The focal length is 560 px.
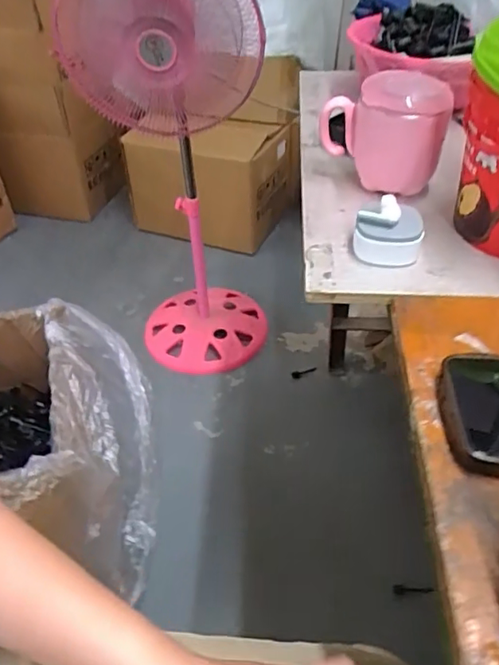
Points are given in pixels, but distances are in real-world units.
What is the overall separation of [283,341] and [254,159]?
1.607 ft

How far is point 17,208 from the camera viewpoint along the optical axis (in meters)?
1.876

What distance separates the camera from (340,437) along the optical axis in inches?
44.81

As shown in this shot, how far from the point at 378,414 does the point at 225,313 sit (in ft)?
1.546

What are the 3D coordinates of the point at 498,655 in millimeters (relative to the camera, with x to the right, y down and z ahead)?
(105, 136, 243)

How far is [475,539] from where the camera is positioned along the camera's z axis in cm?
28.0

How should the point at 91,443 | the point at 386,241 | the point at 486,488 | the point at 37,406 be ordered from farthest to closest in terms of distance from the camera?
1. the point at 37,406
2. the point at 91,443
3. the point at 386,241
4. the point at 486,488

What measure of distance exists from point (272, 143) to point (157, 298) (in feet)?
1.731

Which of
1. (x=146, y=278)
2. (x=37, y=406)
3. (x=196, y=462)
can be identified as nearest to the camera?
(x=37, y=406)

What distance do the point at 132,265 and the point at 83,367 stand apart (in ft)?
3.153

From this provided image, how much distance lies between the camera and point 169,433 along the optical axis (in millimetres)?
1198

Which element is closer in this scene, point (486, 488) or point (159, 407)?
point (486, 488)

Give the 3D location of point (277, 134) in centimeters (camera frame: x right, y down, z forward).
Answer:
(8.0, -57.1, 158.6)

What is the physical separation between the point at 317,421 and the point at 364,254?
2.558 feet

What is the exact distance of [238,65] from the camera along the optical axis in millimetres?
1091

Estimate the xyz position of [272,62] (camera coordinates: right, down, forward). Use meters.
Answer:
(0.060, -0.706, 1.431)

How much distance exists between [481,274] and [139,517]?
0.637 m

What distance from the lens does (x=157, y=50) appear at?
0.861 metres

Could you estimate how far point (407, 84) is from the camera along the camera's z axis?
1.556 feet

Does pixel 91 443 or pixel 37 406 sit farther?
pixel 37 406

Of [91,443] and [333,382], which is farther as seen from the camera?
[333,382]

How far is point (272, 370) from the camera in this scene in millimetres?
1316

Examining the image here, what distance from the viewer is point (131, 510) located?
0.865 m
